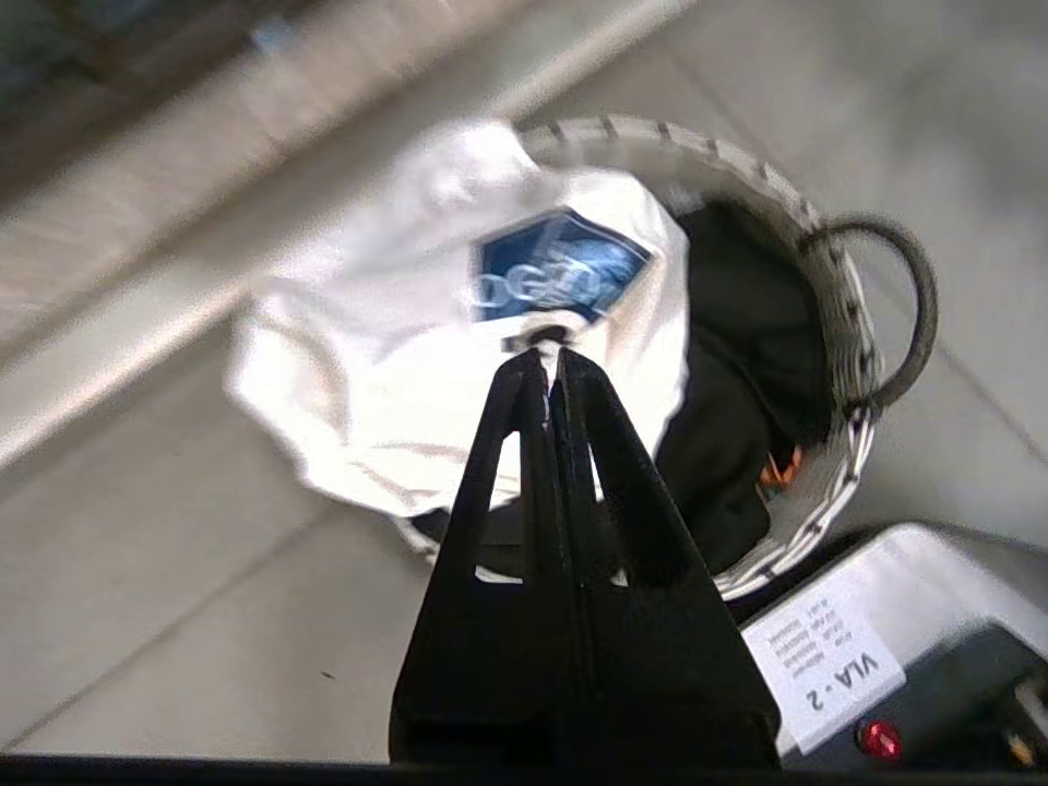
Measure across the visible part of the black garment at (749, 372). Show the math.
True size ≈ 25.5 cm
Endpoints: (732, 563), (763, 221)
Size in pixels = √((763 - 732)² + (563 - 221)²) = 343 px
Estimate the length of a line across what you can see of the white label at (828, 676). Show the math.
True size ≈ 9.7 cm
Endpoints: (778, 607), (856, 715)
Size in pixels = √((856 - 778)² + (715 - 607)²) = 133 px
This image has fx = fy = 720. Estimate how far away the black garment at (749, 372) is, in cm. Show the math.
Distance = focal length × true size / size in pixels = 720 × 25.5 / 343 = 53.5 cm
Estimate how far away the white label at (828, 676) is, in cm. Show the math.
Distance = focal length × true size / size in pixels = 720 × 9.7 / 133 = 52.5 cm
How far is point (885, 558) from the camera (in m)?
0.557
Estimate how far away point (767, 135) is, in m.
0.909
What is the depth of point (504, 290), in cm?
37.6
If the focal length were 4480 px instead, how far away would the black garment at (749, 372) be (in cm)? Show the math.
Distance = focal length × true size / size in pixels = 4480 × 25.5 / 343 = 333.1 cm
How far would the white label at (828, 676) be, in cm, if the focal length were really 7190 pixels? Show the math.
Distance = focal length × true size / size in pixels = 7190 × 9.7 / 133 = 524.4 cm
